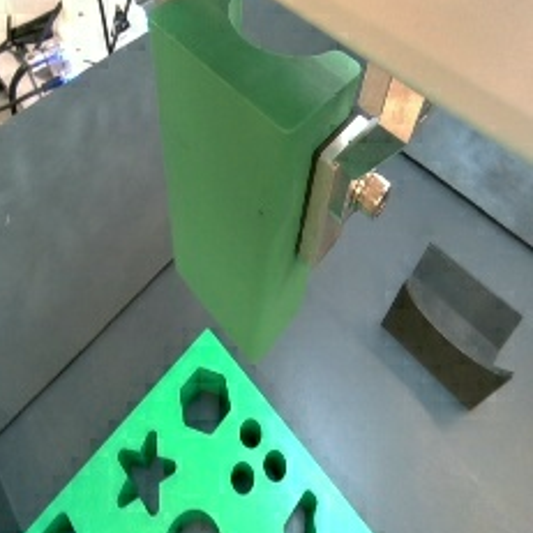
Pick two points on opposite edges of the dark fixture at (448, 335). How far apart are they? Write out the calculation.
Actual span ~ 11.4 cm
Edges: (423, 365), (488, 290)
Span in the image = sqrt((488 - 423)**2 + (365 - 290)**2) = 99 px
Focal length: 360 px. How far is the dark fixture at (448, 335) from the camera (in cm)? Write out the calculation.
Distance from the camera = focal length * actual span / span in the image = 360 * 11.4 / 99 = 41.5 cm
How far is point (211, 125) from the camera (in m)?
0.117
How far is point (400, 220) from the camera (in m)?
0.537
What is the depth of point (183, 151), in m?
0.136
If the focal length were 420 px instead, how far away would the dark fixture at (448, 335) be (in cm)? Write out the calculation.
Distance from the camera = focal length * actual span / span in the image = 420 * 11.4 / 99 = 48.4 cm
